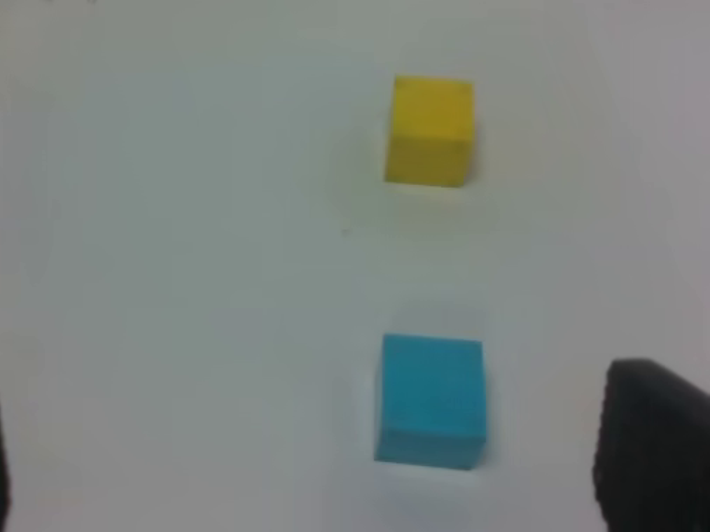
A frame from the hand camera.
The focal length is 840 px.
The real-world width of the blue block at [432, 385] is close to 4.0 centimetres.
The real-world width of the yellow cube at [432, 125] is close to 4.0 centimetres.
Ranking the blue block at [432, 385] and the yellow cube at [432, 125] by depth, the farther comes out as the yellow cube.
